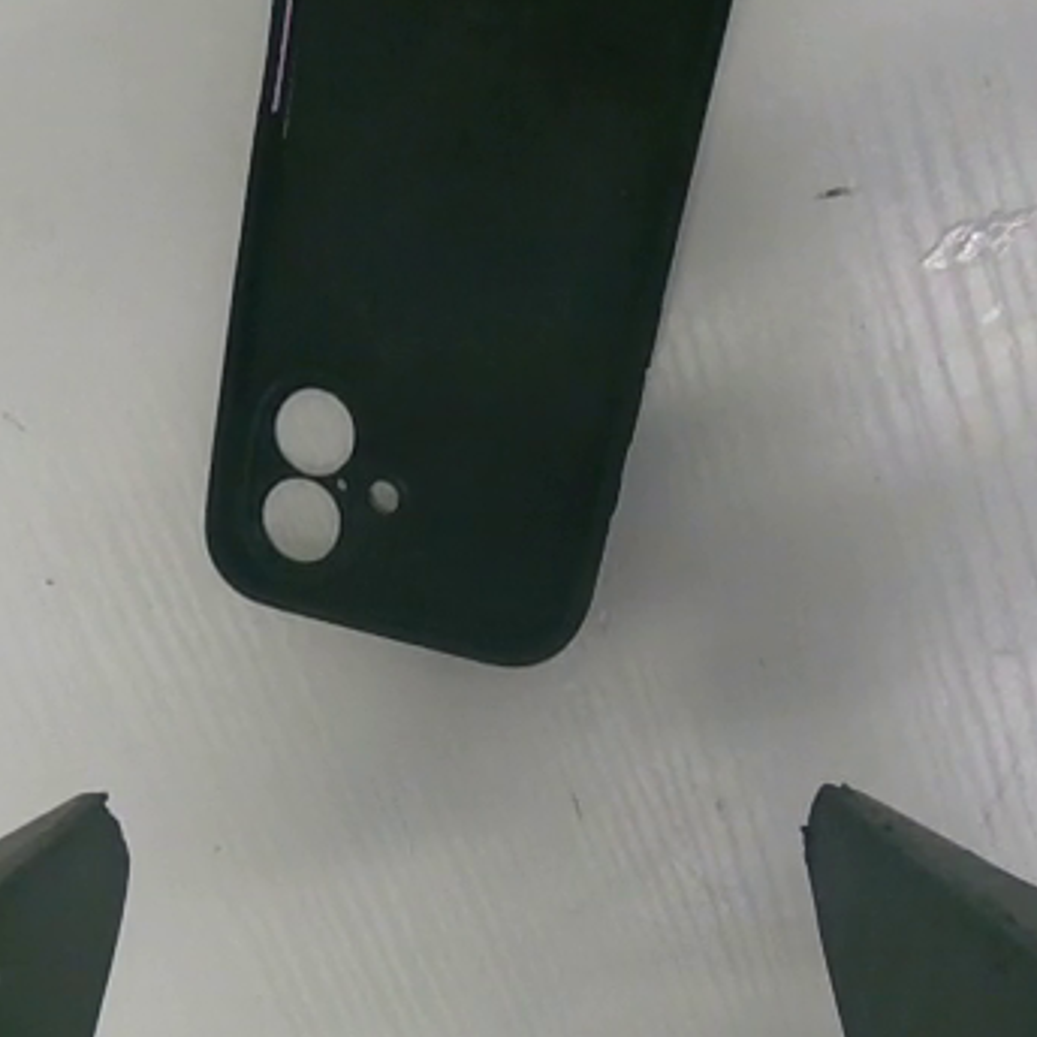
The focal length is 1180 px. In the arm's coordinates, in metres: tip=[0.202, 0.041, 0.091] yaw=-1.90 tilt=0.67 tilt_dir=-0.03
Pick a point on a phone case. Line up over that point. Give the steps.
Phone case: at (468, 327)
Where the gripper would land: (571, 659)
Error right in the picture ≈ -0.019 m
Error up in the picture ≈ 0.062 m
Picture right, in the arm's axes = (cos(yaw), sin(yaw)) = (cos(-1.90), sin(-1.90)) = (-0.323, -0.946)
Picture up, in the arm's axes = (-sin(yaw), cos(yaw)) = (0.946, -0.323)
Move = error right × picture right + error up × picture up = -0.019 × (-0.323, -0.946) + 0.062 × (0.946, -0.323) = (0.065, -0.002) m
Goal = tip + move = (0.202, 0.041) + (0.065, -0.002) = (0.267, 0.039) m
Distance to move = √(0.065² + (-0.002)²) = 0.065 m
Lined up already (within 0.02 m)? 0.065 ≥ 0.02, so no
